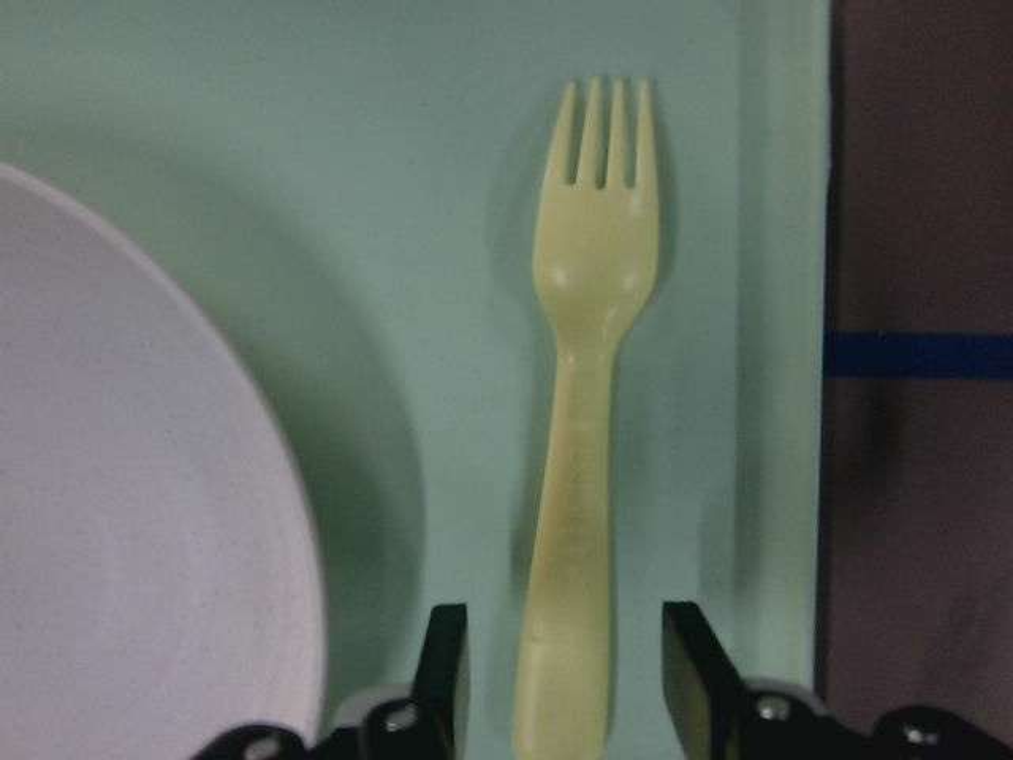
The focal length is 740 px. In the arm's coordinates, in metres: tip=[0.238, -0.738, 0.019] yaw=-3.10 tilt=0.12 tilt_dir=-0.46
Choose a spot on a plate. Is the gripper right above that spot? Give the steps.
Plate: at (163, 618)
Where the gripper would land: (565, 633)
Offset right in the image: about -0.098 m
Offset up in the image: about 0.001 m
Image right, in the arm's axes = (cos(yaw), sin(yaw)) = (cos(-3.10), sin(-3.10)) = (-0.999, -0.042)
Image up, in the arm's axes = (-sin(yaw), cos(yaw)) = (0.042, -0.999)
Move = offset right * image right + offset up * image up = -0.098 * (-0.999, -0.042) + 0.001 * (0.042, -0.999) = (0.098, 0.003) m
Target = tip + move = (0.238, -0.738) + (0.098, 0.003) = (0.336, -0.735) m
Distance to move = sqrt(0.098^2 + 0.003^2) = 0.098 m
Lined up (within 0.02 m)? 0.098 >= 0.02, so no
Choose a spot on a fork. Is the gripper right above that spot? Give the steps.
Fork: at (595, 236)
Where the gripper would land: (565, 633)
Offset right in the image: about 0.009 m
Offset up in the image: about 0.090 m
Image right, in the arm's axes = (cos(yaw), sin(yaw)) = (cos(-3.10), sin(-3.10)) = (-0.999, -0.042)
Image up, in the arm's axes = (-sin(yaw), cos(yaw)) = (0.042, -0.999)
Move = offset right * image right + offset up * image up = 0.009 * (-0.999, -0.042) + 0.090 * (0.042, -0.999) = (-0.005, -0.090) m
Target = tip + move = (0.238, -0.738) + (-0.005, -0.090) = (0.233, -0.828) m
Distance to move = sqrt((-0.005)^2 + (-0.090)^2) = 0.090 m
Lined up (within 0.02 m)? 0.090 >= 0.02, so no
